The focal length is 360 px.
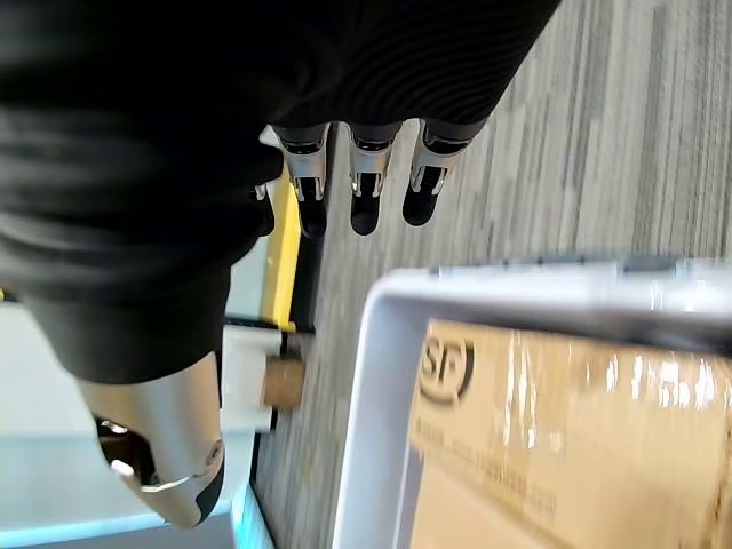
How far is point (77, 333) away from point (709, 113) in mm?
904

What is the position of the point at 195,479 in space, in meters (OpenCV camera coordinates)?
(-0.038, 0.046, 0.089)

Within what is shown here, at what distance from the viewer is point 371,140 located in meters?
0.136

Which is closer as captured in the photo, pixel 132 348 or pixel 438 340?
pixel 132 348

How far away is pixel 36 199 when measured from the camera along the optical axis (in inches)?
1.92

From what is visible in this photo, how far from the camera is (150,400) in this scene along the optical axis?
7.2 cm

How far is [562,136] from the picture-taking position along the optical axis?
2.699 feet

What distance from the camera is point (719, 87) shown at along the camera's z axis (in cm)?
58.4

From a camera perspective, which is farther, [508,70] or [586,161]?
[586,161]

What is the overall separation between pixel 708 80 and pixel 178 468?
918mm

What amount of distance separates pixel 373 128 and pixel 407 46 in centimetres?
6.1

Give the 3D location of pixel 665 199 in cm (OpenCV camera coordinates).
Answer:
(57.6, -16.8, 65.7)

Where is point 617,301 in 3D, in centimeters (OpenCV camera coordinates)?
(12.8, 0.4, 17.3)

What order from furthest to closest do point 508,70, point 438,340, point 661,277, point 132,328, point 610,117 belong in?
1. point 610,117
2. point 438,340
3. point 661,277
4. point 508,70
5. point 132,328

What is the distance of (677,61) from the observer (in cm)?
63.5

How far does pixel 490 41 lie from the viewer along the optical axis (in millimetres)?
71

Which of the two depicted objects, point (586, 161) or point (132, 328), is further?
point (586, 161)

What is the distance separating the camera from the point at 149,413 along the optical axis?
74 mm

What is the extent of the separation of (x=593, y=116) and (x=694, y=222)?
305 mm

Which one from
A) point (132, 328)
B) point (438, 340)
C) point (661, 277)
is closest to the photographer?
point (132, 328)

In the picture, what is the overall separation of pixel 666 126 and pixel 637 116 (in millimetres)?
59

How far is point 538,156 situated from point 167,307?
3.265 ft

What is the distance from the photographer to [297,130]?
0.392 ft
